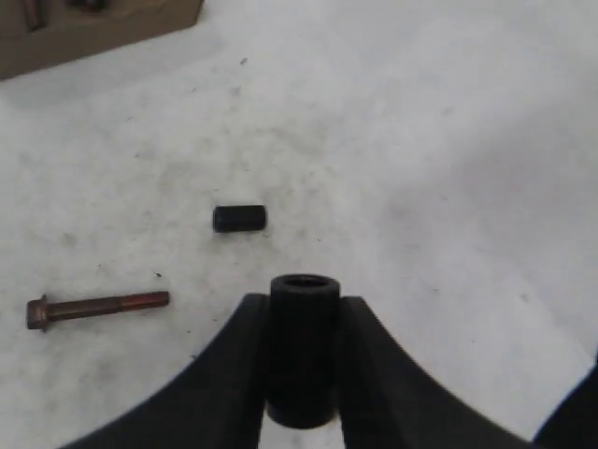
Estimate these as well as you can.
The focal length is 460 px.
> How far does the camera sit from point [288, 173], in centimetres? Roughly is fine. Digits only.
35
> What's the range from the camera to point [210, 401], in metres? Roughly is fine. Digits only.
0.07
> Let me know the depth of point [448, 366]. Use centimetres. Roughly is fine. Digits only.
34
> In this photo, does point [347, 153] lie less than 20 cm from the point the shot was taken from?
Nope.
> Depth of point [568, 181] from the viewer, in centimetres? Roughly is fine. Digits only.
47
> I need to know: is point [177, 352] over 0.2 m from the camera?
Yep.
